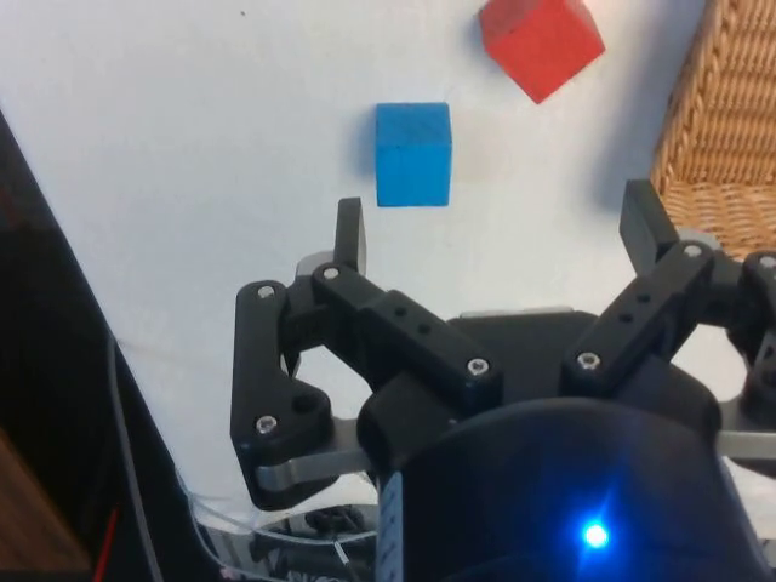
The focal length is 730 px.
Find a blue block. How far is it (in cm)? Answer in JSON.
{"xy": [412, 153], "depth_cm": 46.6}
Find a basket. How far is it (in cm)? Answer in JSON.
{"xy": [728, 121], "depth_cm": 48.8}
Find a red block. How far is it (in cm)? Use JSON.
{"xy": [542, 41], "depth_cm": 41.3}
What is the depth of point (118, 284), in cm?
62.0
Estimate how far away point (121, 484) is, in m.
1.151
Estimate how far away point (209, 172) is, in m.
0.538
